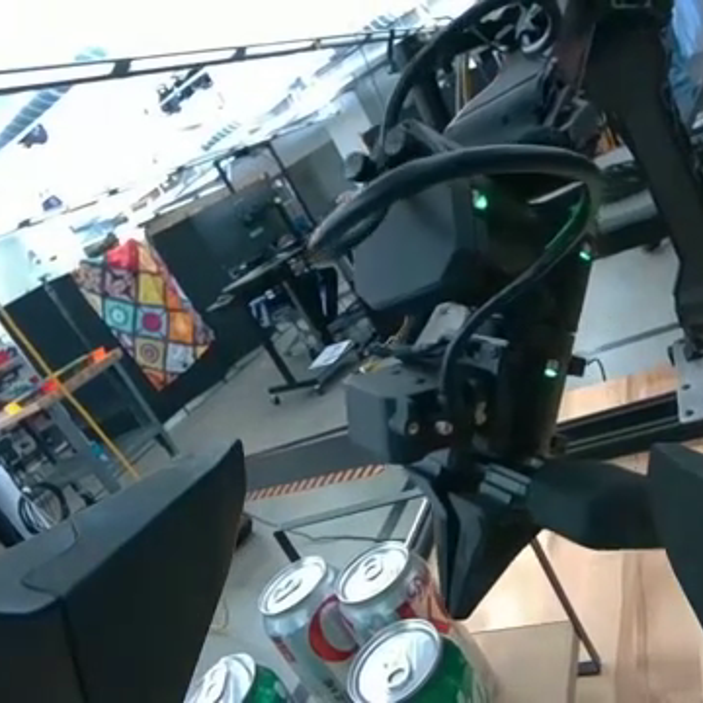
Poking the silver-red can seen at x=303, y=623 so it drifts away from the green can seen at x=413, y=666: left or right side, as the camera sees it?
Right
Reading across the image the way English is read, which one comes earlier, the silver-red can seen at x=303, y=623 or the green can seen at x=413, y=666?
The silver-red can
